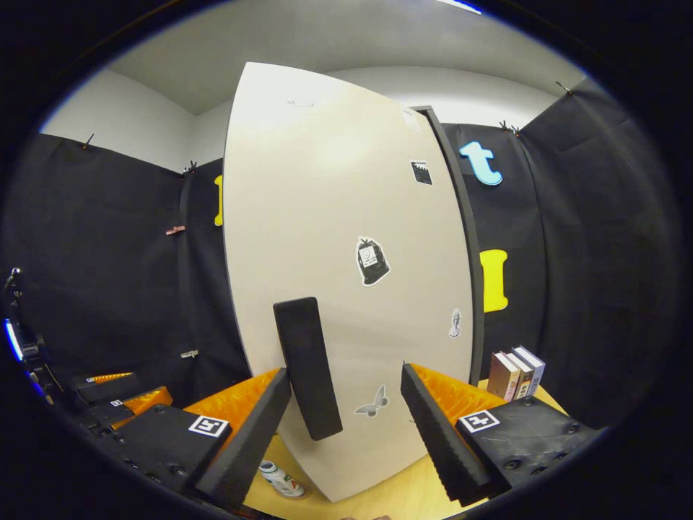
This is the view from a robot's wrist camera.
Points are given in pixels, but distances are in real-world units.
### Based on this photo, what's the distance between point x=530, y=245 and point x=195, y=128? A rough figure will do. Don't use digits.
one thousand nine hundred eighty millimetres

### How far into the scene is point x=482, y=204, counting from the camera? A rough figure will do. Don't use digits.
seven hundred ninety millimetres

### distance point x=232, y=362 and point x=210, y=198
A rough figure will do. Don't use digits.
eight hundred sixty-four millimetres

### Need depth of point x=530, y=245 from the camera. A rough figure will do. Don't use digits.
seven hundred thirty-five millimetres

